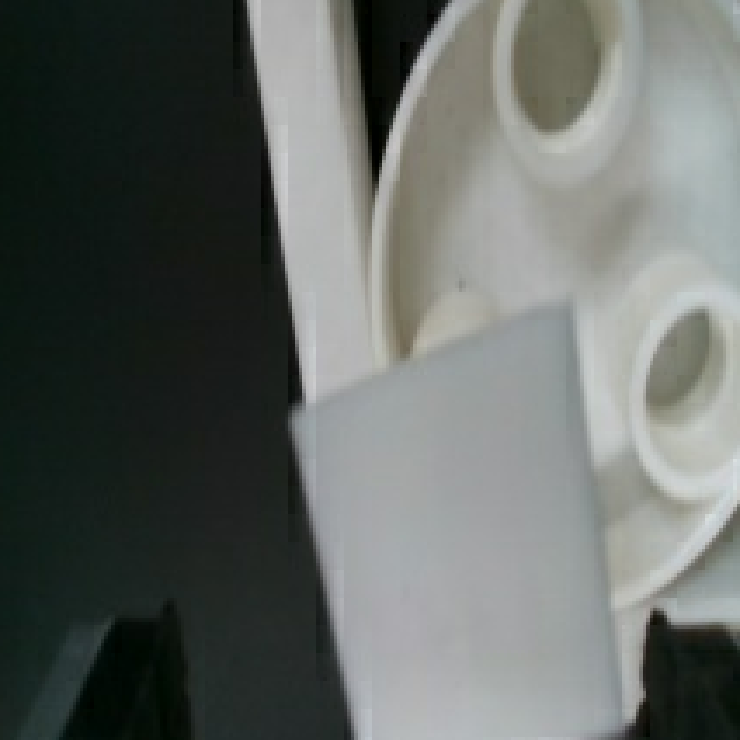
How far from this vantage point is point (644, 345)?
5.27 inches

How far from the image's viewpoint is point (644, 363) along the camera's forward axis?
5.30 inches

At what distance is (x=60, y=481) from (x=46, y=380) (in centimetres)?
2.2

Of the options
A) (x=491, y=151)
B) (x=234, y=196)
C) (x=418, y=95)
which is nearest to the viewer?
(x=418, y=95)

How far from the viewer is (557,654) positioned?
2.76 inches

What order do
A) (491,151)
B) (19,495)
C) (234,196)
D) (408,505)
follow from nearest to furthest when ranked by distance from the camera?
1. (408,505)
2. (491,151)
3. (234,196)
4. (19,495)

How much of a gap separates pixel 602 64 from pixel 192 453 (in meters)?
0.15

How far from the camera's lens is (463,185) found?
0.15 metres

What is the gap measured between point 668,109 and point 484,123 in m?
0.05

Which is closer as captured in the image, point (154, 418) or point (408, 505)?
point (408, 505)

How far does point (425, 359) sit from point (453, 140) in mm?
94

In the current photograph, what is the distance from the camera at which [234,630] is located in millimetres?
204

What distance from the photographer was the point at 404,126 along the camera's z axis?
132mm

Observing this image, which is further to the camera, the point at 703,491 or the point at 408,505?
the point at 703,491

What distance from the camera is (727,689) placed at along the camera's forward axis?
72 millimetres

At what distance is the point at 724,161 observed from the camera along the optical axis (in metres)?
0.14

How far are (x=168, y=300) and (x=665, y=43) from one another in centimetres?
15.3

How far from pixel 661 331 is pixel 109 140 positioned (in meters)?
0.16

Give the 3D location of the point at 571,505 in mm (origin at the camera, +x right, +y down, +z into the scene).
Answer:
(25, 9, 67)

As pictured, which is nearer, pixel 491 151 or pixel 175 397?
pixel 491 151

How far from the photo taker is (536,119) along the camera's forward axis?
14.9 cm

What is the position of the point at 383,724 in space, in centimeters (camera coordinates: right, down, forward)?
(0.2, 2.8, 7.6)

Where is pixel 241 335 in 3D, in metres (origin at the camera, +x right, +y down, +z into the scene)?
(-0.042, -0.006, 0.182)
